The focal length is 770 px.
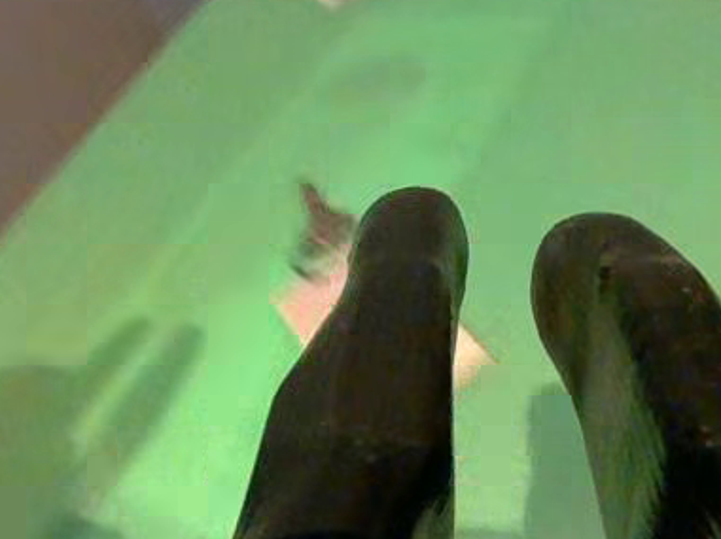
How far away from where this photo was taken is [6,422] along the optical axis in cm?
34.4

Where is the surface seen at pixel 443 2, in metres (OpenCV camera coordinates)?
(0.052, -0.167, 0.468)

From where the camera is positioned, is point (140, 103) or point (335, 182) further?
point (140, 103)

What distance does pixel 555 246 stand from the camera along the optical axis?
0.093 m

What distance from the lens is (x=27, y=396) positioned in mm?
350

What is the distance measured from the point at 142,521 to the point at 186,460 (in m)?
0.024

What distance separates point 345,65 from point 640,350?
1.350ft

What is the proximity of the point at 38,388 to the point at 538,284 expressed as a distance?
11.85 inches

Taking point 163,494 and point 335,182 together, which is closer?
point 163,494

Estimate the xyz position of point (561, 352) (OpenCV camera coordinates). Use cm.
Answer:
(2.4, 1.0, 9.1)

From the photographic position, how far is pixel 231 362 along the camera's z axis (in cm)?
31.9

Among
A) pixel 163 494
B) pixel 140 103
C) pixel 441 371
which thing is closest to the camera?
pixel 441 371

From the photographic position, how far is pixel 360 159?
0.383 meters

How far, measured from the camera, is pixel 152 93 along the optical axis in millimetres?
515

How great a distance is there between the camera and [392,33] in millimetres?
464

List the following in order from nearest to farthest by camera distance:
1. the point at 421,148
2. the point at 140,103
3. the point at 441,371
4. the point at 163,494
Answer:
the point at 441,371 → the point at 163,494 → the point at 421,148 → the point at 140,103

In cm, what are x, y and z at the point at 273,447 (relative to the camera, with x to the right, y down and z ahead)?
(-0.7, 1.5, 6.8)

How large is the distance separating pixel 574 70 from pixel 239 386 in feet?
0.718

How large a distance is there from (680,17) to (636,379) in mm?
361

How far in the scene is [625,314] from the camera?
7.1 centimetres

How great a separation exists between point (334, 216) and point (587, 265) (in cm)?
28.0

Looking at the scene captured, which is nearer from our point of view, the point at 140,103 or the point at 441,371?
the point at 441,371

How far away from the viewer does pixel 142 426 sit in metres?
0.313
